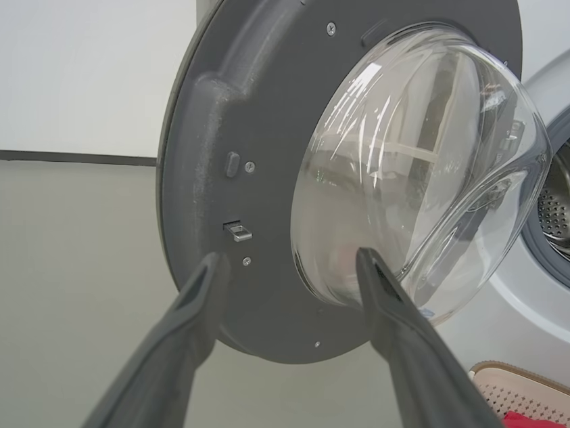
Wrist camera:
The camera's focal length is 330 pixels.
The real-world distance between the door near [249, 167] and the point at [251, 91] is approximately 4.6 cm.
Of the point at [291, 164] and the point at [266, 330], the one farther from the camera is the point at [266, 330].
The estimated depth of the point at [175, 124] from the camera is 19.1 cm.
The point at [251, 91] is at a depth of 19.0 cm.
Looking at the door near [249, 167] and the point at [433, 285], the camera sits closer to the door near [249, 167].
